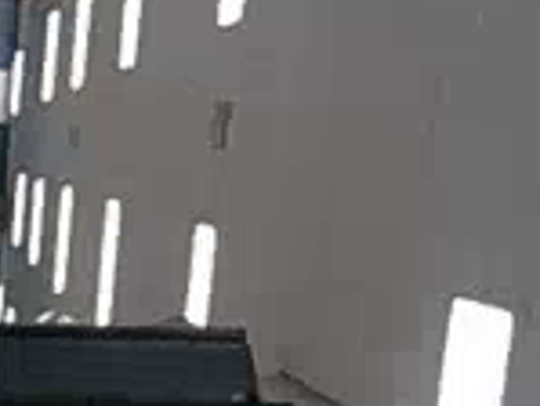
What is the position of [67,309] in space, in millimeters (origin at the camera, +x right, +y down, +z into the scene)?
(-1976, 1037, 7395)

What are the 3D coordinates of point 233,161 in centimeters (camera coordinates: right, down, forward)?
(-20.2, -21.4, 412.7)

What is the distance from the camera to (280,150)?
143.72 inches

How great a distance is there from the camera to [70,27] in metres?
8.21

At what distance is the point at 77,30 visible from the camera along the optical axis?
25.839 ft

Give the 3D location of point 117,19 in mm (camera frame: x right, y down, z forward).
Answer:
(-1286, -1531, 6561)

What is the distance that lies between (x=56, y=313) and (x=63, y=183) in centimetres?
136.3

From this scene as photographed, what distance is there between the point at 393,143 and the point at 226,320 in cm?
157.1

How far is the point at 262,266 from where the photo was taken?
12.201ft

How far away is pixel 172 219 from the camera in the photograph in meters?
4.91

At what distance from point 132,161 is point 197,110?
1380 millimetres

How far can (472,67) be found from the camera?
2.53 meters

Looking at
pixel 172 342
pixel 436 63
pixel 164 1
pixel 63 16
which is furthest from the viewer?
pixel 63 16

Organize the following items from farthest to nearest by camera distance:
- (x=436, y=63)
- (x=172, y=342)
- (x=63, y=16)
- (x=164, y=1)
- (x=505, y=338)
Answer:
(x=63, y=16) → (x=164, y=1) → (x=436, y=63) → (x=505, y=338) → (x=172, y=342)

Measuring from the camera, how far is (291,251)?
3.46 meters

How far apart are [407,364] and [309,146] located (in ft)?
3.68

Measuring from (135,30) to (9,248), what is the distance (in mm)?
4983

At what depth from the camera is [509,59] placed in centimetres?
240.0

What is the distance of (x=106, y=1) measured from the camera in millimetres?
6957

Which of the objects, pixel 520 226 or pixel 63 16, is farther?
pixel 63 16

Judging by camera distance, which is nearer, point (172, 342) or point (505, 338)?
point (172, 342)

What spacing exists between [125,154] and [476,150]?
398.2 cm

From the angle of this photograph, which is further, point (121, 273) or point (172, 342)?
point (121, 273)
